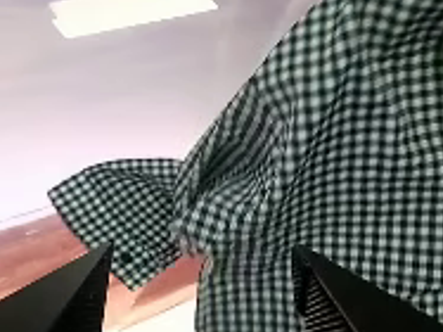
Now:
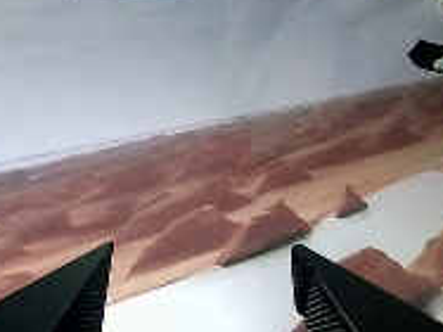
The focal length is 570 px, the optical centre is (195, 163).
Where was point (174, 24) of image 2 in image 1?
[165, 58]
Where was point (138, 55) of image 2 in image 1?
[131, 90]
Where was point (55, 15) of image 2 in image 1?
[50, 58]
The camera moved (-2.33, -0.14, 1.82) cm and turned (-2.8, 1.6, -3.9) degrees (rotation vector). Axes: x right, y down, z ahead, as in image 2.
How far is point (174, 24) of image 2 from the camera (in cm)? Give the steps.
Match in image 1: (165, 58)
Lens distortion: small
Corrected for the turn = (165, 58) rotated by (2.8, -1.6, 3.9) degrees = (157, 26)
Parallax in x = 157 - 174 = -17 px
Pixels from centre = 157 - 195 = -38 px
Depth = (focal length * move right - pixels from centre * move ahead) / parallax = (570 * (-2.33) - (-38) * 1.82) / (-17) = (-1328.1 - (-69.16)) / (-17) = -1258.94 / (-17) = 74.1 cm
